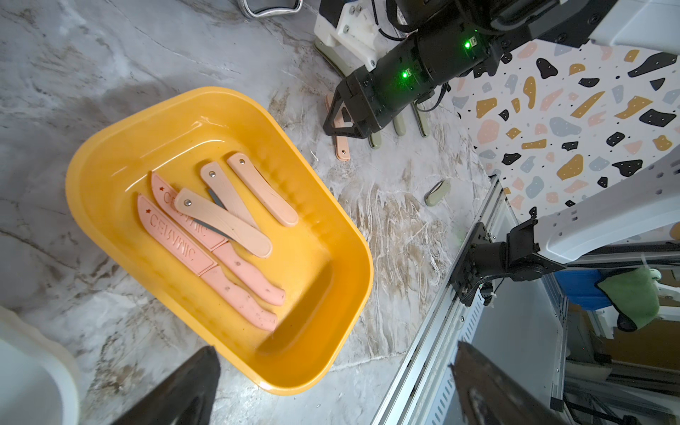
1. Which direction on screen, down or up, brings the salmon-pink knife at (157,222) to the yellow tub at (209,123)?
up
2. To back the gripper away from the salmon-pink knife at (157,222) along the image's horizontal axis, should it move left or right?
right
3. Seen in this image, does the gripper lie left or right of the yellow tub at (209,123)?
right
